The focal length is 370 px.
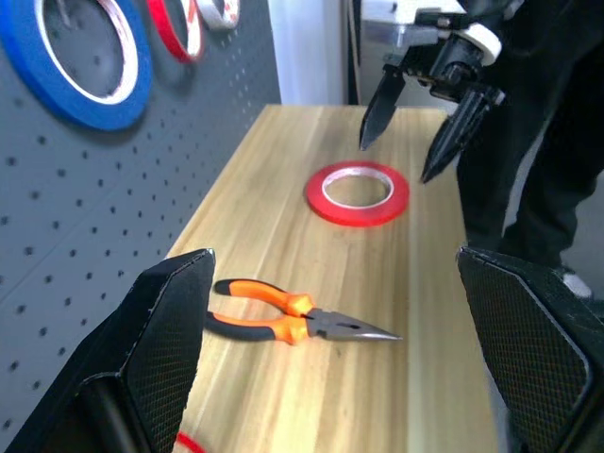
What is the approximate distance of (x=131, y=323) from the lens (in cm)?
6.6

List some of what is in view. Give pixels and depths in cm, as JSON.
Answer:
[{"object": "red tape", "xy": [358, 191], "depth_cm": 42.0}]

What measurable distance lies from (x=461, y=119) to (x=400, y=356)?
17.8 cm

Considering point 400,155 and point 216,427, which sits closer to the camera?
point 216,427

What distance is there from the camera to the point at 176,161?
1.206 feet

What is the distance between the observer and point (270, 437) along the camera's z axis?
0.766 feet

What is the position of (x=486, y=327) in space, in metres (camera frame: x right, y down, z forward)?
(0.044, 0.023, 0.088)

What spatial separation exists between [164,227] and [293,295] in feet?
0.484

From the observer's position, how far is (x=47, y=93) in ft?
0.687

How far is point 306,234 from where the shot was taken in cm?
37.1

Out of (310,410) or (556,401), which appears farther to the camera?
(310,410)

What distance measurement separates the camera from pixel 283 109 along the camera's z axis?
581mm

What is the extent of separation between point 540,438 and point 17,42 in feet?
0.866

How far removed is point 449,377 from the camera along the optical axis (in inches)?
10.13

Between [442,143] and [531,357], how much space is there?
0.759ft

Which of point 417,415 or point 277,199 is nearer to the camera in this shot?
point 417,415

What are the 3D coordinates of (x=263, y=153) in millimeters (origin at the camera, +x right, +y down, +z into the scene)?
(-50, -100, 490)

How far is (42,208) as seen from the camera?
226 mm
